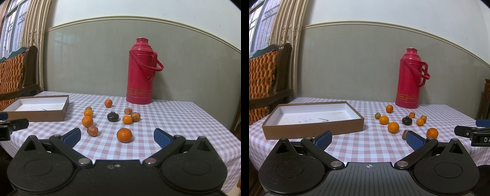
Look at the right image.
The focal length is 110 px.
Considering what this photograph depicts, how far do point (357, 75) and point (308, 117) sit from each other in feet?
1.443

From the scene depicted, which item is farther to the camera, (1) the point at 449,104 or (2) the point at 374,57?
(1) the point at 449,104

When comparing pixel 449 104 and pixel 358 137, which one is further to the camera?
pixel 449 104

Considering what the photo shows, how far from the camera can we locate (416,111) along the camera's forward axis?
59.1 centimetres

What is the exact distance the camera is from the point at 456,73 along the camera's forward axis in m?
0.741

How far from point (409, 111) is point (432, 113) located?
148 mm

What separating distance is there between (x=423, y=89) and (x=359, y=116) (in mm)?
605

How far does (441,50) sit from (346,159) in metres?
0.952

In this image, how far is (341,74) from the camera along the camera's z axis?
715mm

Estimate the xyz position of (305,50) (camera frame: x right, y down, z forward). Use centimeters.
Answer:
(-46.6, -38.9, 65.1)

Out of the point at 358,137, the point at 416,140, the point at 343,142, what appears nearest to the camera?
the point at 416,140

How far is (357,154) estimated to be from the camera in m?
0.242

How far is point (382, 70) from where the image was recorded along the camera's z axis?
0.720 meters

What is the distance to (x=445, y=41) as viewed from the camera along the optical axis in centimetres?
66.8

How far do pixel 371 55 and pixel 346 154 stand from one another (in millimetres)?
632

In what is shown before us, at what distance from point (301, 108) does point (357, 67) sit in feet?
1.444

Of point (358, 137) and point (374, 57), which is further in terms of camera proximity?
point (374, 57)

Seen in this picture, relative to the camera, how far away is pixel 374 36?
0.656 meters

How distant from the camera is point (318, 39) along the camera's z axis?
2.094 feet

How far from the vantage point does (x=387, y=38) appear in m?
0.664

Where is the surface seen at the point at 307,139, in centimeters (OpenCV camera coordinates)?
(-5.7, 3.3, 8.9)

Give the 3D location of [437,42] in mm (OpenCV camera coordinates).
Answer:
(540, -491, 671)

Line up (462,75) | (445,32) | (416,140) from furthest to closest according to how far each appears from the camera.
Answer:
(462,75), (445,32), (416,140)
